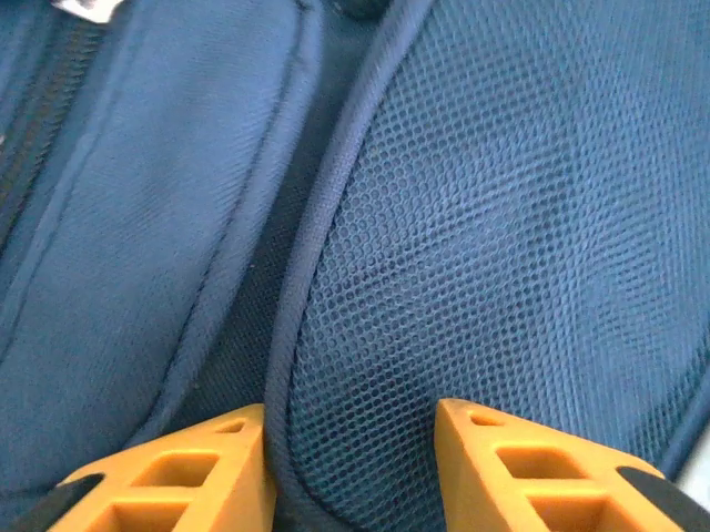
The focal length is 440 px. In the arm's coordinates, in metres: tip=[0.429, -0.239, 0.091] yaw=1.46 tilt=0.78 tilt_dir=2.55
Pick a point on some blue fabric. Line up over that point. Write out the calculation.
Blue fabric: pixel (501, 249)
Going straight down, the gripper lands at: (360, 427)
Offset right in the picture: about 0.022 m
Offset up in the picture: about 0.037 m
Picture right, in the arm's axes = (cos(yaw), sin(yaw)) = (cos(1.46), sin(1.46)) = (0.111, 0.994)
Picture up, in the arm's axes = (-sin(yaw), cos(yaw)) = (-0.994, 0.111)
Move = offset right * picture right + offset up * picture up = 0.022 * (0.111, 0.994) + 0.037 * (-0.994, 0.111) = (-0.034, 0.026) m
Target = tip + move = (0.429, -0.239) + (-0.034, 0.026) = (0.395, -0.213) m
Distance to move = sqrt((-0.034)^2 + 0.026^2) = 0.043 m
Already lined up (within 0.02 m)? 0.043 >= 0.02, so no
